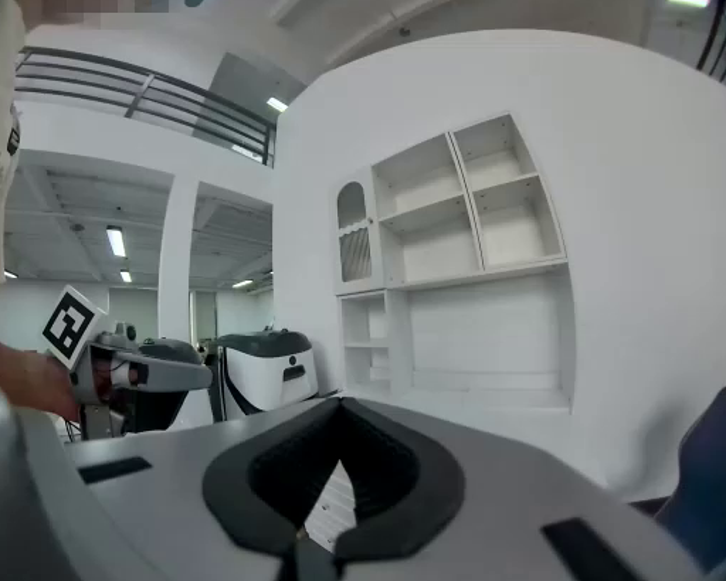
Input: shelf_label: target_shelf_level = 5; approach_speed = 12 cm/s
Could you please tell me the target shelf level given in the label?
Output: Level 5
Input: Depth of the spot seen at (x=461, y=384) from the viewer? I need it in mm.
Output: Maybe 942mm.
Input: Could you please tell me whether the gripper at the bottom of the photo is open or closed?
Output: The gripper's black fingers meet at the far end, so it looks closed, though there is a gap between them nearer the camera.
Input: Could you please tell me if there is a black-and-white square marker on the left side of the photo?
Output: Yes, there is.
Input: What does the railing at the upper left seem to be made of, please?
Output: The railing seems to be made of dark metal.
